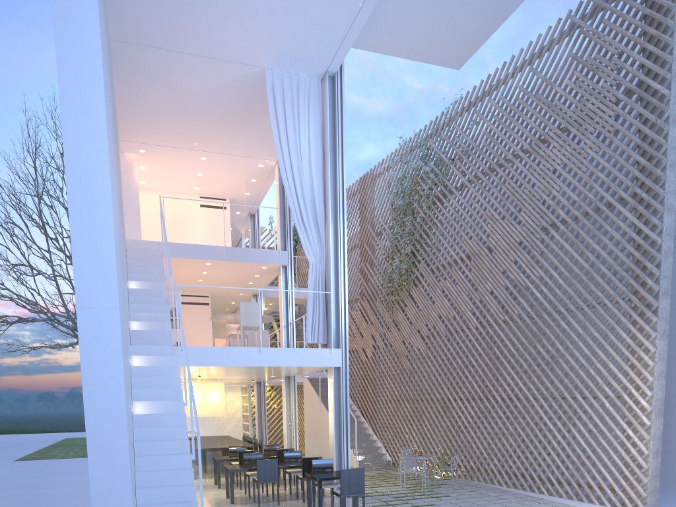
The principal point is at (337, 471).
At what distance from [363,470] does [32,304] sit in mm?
11883

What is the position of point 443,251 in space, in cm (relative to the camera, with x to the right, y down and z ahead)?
(121, -254, 625)

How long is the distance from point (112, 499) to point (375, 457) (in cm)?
517

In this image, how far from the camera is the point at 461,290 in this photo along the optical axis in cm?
602

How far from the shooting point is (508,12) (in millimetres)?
4312

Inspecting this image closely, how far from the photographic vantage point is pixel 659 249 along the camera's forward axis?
161 inches

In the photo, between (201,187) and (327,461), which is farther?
(201,187)

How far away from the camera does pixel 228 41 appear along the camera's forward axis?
4266mm

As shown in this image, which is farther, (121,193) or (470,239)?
(470,239)

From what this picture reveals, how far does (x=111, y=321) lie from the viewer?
2.64 meters

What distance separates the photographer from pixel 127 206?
6.18m

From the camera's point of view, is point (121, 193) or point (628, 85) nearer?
point (628, 85)

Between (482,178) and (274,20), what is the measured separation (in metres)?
2.52

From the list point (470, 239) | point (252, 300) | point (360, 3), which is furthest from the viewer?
point (252, 300)

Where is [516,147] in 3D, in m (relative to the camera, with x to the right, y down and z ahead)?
(1.70, -3.08, 5.16)

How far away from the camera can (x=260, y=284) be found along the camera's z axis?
766 centimetres

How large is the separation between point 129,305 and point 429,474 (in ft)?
12.3

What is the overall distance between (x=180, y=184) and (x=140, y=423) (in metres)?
4.67

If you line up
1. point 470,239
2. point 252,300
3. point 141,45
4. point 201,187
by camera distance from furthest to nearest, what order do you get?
point 252,300 → point 201,187 → point 470,239 → point 141,45

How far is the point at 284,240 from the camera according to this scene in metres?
6.61

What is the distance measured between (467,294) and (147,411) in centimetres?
373

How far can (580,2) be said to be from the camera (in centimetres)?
450

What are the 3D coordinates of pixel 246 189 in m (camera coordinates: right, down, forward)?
(-1.22, -3.77, 7.26)
